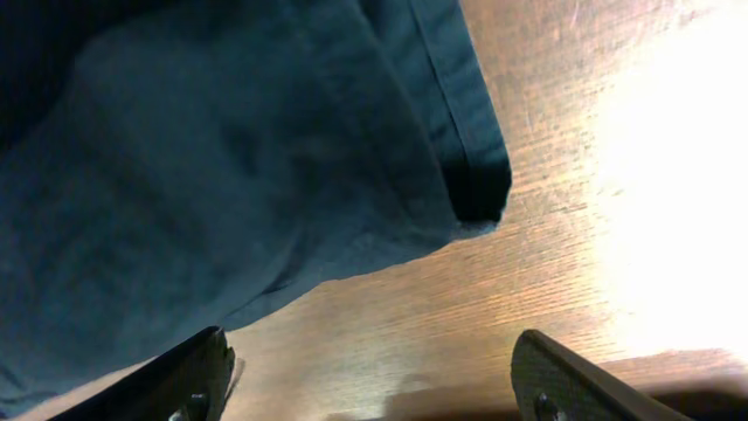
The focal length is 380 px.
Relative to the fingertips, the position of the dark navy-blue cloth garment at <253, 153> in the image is higher.
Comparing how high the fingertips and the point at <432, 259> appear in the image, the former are lower.
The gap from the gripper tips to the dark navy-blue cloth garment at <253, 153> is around 85 millimeters.
